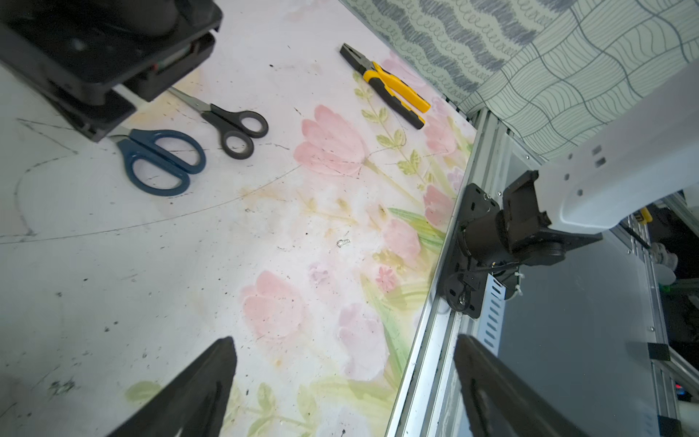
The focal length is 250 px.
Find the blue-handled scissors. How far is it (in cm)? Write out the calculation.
Position in the image: (137, 144)
Opposite edges: (154, 194), (159, 130)
Size in the image = √((159 - 154)² + (194 - 130)²) = 64 px
Actual size ≈ 6.4 cm
Distance from the camera = focal length × actual size / size in the image = 250 × 6.4 / 64 = 25.0 cm
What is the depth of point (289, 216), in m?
0.279
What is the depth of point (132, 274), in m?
0.209
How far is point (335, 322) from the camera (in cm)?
26.6
